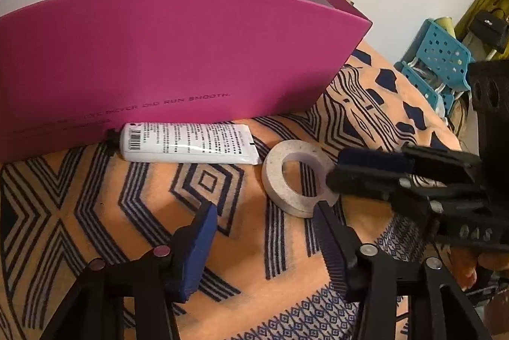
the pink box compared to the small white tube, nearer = pink box
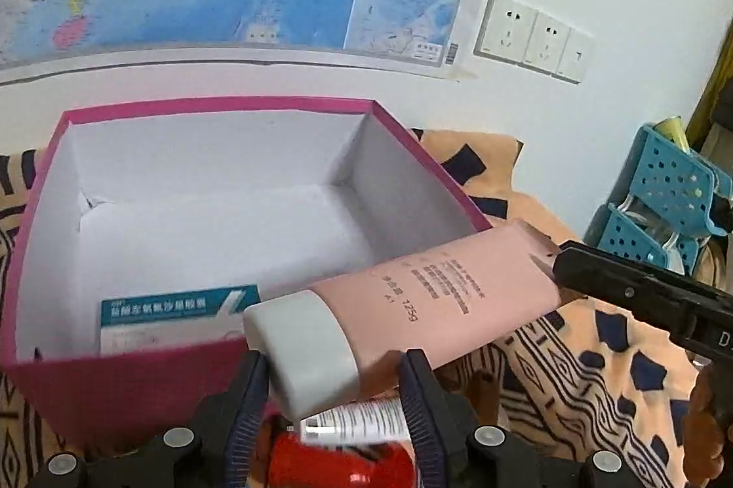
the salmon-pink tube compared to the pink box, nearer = salmon-pink tube
